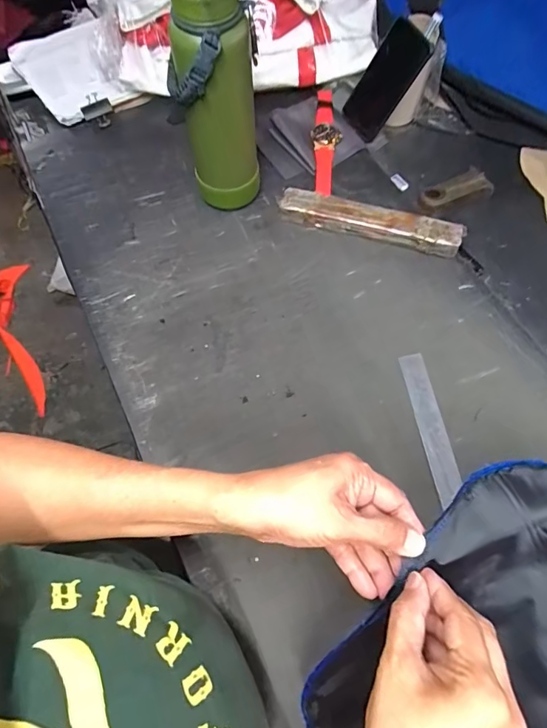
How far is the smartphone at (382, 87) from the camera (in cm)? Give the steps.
Edge pixels: (419, 29), (353, 128)
True size across the view ~ 18.6 cm
Size in pixels = sqrt((419 - 353)**2 + (128 - 29)**2) = 119 px
Focal length ~ 440 px
Distance from the camera = focal length * true size / size in pixels = 440 * 18.6 / 119 = 68.8 cm
